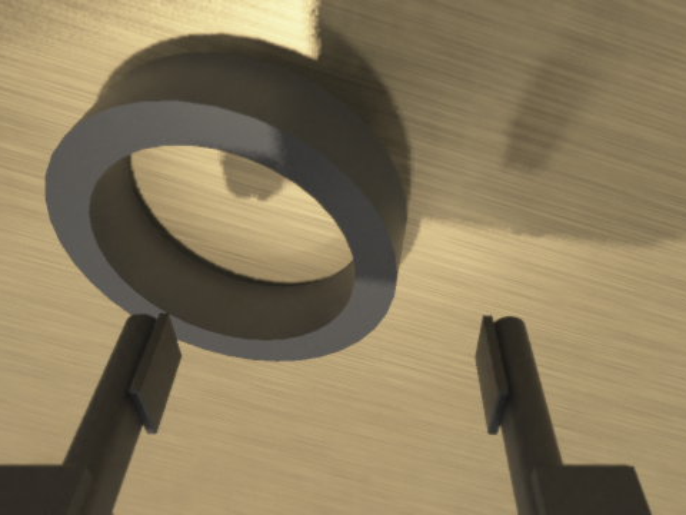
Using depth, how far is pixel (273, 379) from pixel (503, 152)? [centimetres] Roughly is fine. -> 15 cm
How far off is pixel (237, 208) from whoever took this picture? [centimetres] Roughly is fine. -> 19 cm
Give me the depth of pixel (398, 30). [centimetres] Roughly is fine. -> 13 cm
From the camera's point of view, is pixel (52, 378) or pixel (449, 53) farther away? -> Pixel (52, 378)
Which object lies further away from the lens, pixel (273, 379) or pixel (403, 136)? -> Pixel (273, 379)
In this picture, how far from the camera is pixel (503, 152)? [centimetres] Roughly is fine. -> 15 cm
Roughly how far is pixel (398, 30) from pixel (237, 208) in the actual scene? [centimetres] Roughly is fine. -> 8 cm
